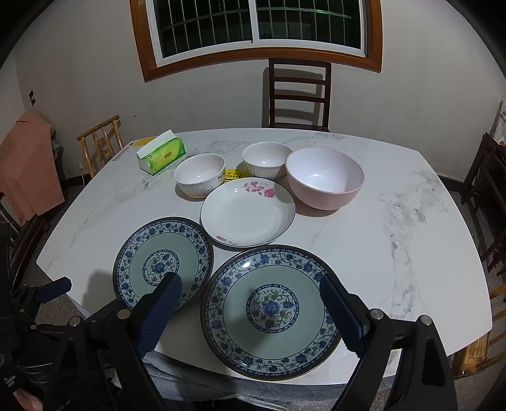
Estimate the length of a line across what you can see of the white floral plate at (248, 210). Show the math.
Real size ~ 17.3 cm
Edges: (200, 224), (293, 201)
Size in the image = sqrt((293 - 200)**2 + (224 - 201)**2) = 96 px
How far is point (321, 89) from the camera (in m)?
0.936
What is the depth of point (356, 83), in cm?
84.6
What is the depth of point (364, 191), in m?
0.396
